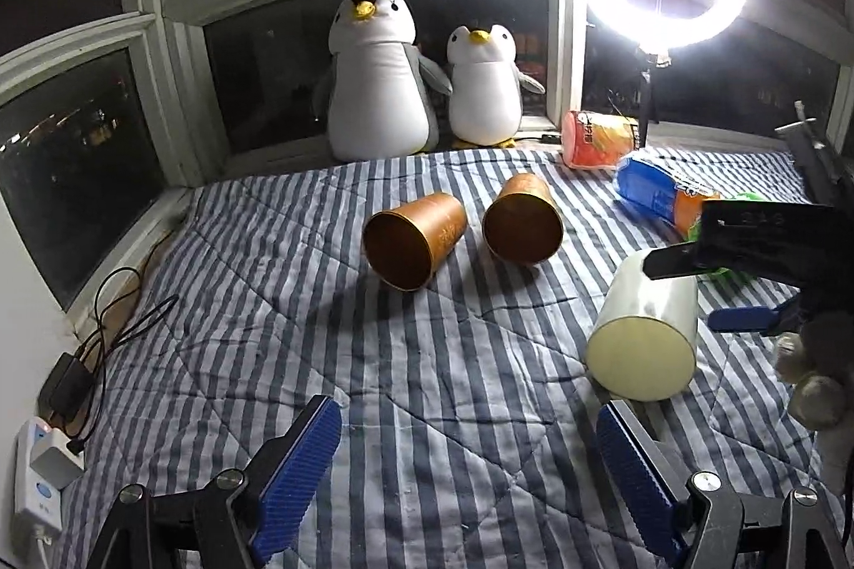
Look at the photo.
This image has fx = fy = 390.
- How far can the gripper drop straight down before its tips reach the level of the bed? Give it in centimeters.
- ~10.8 centimetres.
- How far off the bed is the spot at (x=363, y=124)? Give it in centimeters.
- ~6.1 centimetres.
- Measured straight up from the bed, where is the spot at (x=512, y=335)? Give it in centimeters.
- ~0.0 centimetres.
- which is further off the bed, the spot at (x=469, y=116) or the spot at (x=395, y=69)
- The spot at (x=395, y=69).
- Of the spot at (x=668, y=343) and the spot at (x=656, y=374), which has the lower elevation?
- The spot at (x=656, y=374).
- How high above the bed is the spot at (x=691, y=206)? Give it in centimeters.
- ~4.5 centimetres.
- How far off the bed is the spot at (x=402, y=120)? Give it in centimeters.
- ~5.8 centimetres.
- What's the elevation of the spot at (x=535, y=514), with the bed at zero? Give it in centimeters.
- ~0.0 centimetres.
